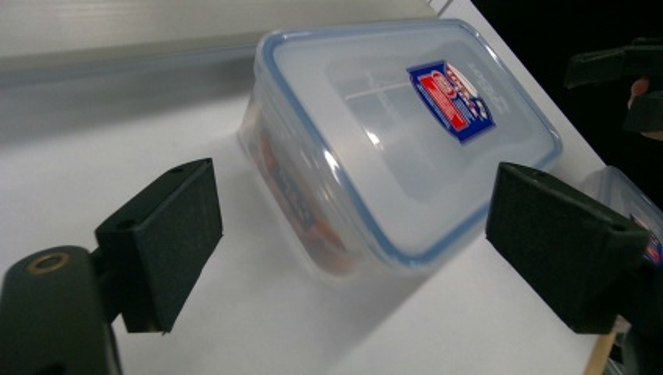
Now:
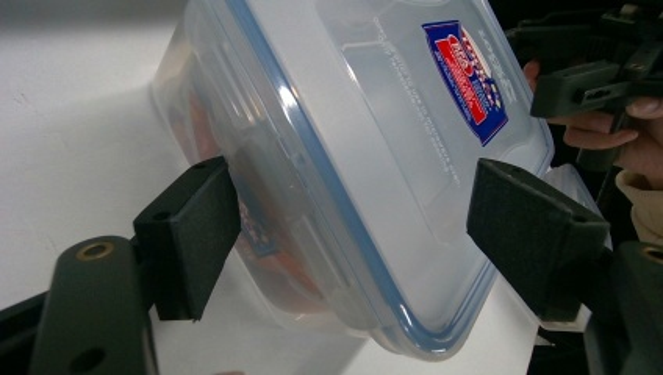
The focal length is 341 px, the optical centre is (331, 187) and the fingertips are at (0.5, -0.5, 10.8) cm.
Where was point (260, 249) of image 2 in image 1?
[305, 223]
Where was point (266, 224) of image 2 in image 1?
[307, 204]
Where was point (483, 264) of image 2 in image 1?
[466, 219]
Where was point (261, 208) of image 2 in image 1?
[302, 194]
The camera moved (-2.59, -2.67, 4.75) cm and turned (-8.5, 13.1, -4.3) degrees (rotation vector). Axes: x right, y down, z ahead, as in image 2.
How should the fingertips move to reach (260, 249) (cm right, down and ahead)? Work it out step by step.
Match in image 1: (305, 223)
Lens distortion: small
With the camera's turn undone = (305, 223) rotated by (8.5, -13.1, 4.3) degrees = (223, 167)
Parallax in y = 167 − 249 = -82 px
Pixels from centre = 167 − 187 = -20 px
Depth = (focal length × move down − pixels from centre × move ahead) ÷ parallax = (341 × (-2.67) − (-20) × 4.75) ÷ (-82) = (-910.47 − (-95)) ÷ (-82) = -815.47 ÷ (-82) = 9.9 cm
Right of the camera = (x − centre x) × depth ÷ focal length = (260 − 331) × 9.9 ÷ 341 = -2.1 cm
Down from the camera = (y − centre y) × depth ÷ focal length = (249 − 187) × 9.9 ÷ 341 = 1.8 cm
Offset = (right, down, depth) − fingertips = (-2.1, 1.8, 9.9) − (0.5, -0.5, 10.8) = (-2.6, 2.3, -0.9) cm
Between the fingers? no
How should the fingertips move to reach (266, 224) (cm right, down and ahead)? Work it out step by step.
Match in image 1: (307, 204)
Lens distortion: small
With the camera's turn undone = (307, 204) rotated by (8.5, -13.1, 4.3) degrees = (226, 148)
Parallax in y = 148 − 224 = -76 px
Pixels from centre = 148 − 187 = -39 px
Depth = (focal length × move down − pixels from centre × move ahead) ÷ parallax = (341 × (-2.67) − (-39) × 4.75) ÷ (-76) = (-910.47 − (-185.25)) ÷ (-76) = -725.22 ÷ (-76) = 9.5 cm
Right of the camera = (x − centre x) × depth ÷ focal length = (266 − 331) × 9.5 ÷ 341 = -1.8 cm
Down from the camera = (y − centre y) × depth ÷ focal length = (224 − 187) × 9.5 ÷ 341 = 1.0 cm
Offset = (right, down, depth) − fingertips = (-1.8, 1.0, 9.5) − (0.5, -0.5, 10.8) = (-2.3, 1.5, -1.3) cm
Between the fingers? maybe
